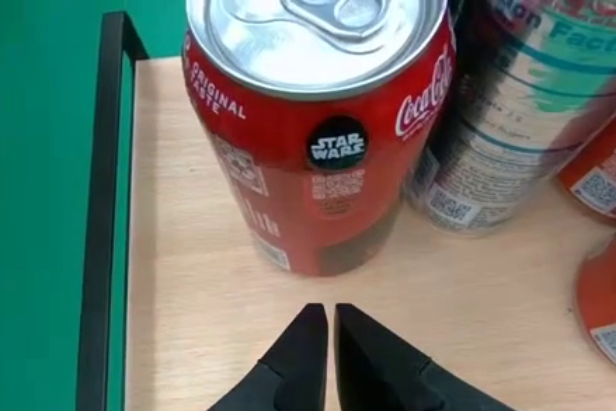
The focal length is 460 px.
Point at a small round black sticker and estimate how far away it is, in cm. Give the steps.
Location: (320, 132)
Opposite edges: (308, 143), (368, 143)
Size in pixels = 368 - 308 = 60 px
True size ~ 1.3 cm
Distance from the camera = focal length * true size / size in pixels = 460 * 1.3 / 60 = 10.0 cm
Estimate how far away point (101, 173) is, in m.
0.189
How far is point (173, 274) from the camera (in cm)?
20.8
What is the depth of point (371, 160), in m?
0.103
